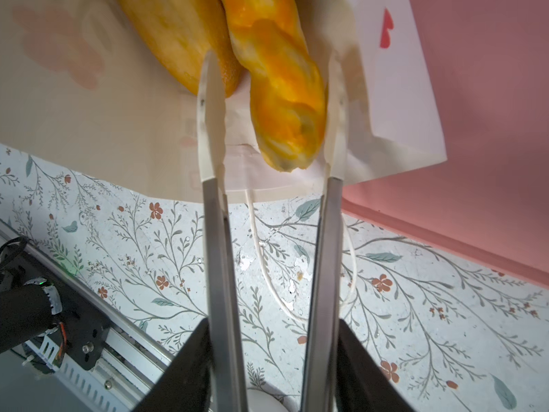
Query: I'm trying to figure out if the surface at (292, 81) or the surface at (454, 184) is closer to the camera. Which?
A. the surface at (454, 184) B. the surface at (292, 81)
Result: B
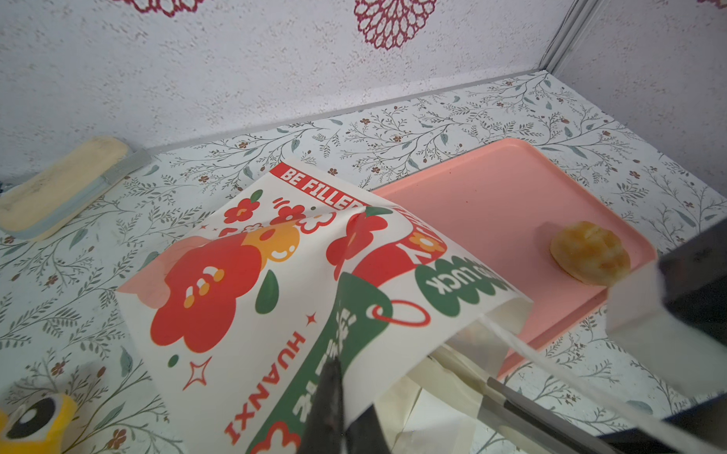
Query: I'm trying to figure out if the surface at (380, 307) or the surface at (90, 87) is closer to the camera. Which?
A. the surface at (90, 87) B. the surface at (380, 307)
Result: B
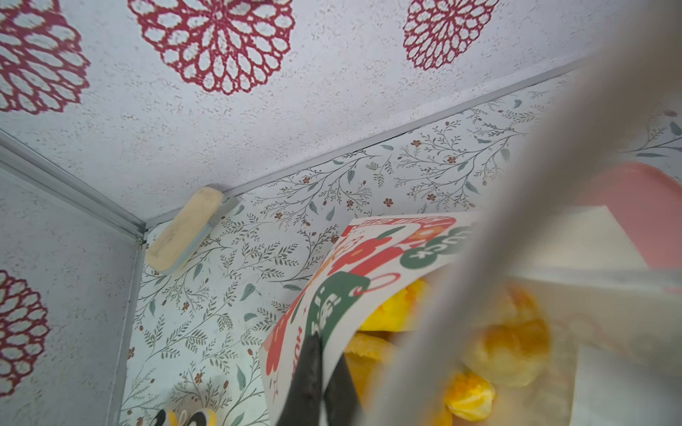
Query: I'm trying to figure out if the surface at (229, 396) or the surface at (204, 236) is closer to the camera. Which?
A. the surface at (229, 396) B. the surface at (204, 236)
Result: A
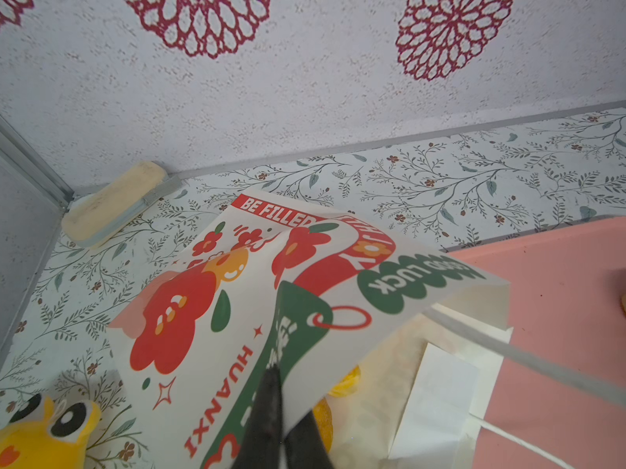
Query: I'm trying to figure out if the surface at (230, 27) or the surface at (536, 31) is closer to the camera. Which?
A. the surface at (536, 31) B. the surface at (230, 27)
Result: B
